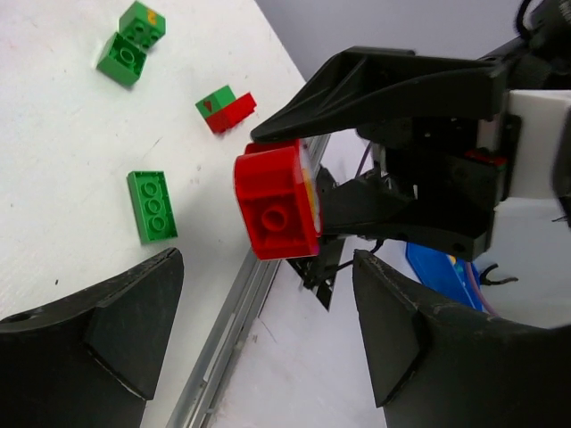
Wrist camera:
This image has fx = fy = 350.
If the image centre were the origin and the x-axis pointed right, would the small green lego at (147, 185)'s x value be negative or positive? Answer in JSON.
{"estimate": "negative"}
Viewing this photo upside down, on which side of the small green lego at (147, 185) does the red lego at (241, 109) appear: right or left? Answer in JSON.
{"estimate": "left"}
